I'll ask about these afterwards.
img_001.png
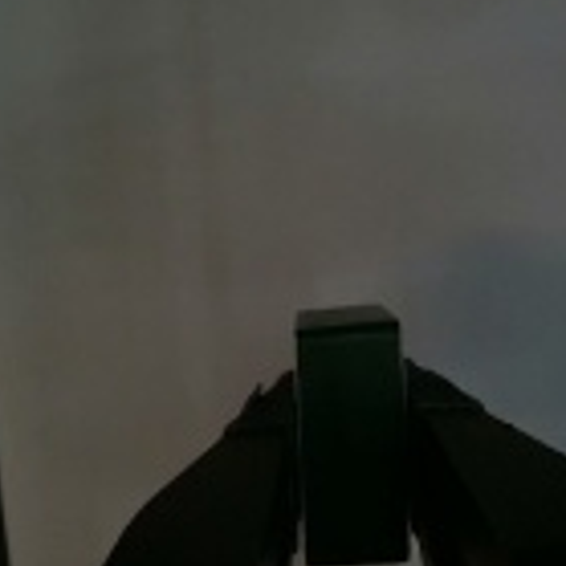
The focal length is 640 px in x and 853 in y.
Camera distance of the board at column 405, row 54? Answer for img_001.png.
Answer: Approx. 0.198 metres
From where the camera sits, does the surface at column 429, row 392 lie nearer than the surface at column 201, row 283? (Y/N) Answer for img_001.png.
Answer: Y
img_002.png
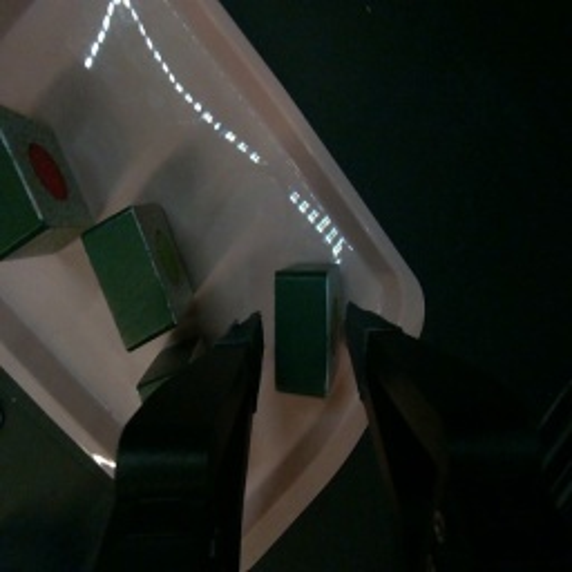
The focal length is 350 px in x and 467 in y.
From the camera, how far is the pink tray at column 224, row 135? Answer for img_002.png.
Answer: Approx. 0.157 metres
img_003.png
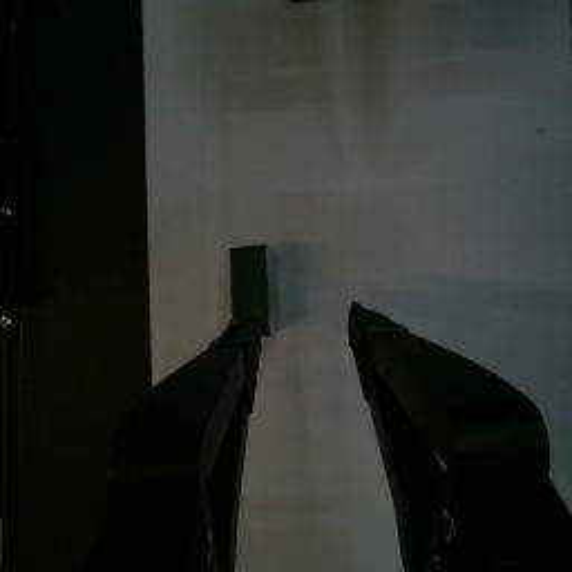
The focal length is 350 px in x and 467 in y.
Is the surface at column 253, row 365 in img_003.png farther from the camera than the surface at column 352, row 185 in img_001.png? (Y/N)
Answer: N
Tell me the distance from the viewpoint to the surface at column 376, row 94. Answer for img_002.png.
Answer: Approx. 0.165 metres
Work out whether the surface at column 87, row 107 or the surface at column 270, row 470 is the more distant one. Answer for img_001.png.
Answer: The surface at column 87, row 107
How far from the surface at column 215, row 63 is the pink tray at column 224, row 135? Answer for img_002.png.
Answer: Approx. 0.023 metres
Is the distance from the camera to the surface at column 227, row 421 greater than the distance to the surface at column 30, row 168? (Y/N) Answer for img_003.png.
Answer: N
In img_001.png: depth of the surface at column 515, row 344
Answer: Approx. 0.194 metres
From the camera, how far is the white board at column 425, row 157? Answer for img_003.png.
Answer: Approx. 0.215 metres
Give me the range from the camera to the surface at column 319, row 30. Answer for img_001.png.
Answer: Approx. 0.201 metres
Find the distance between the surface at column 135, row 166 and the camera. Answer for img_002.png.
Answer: Approx. 0.154 metres
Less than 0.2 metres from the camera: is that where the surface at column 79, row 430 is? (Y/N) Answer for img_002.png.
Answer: Y
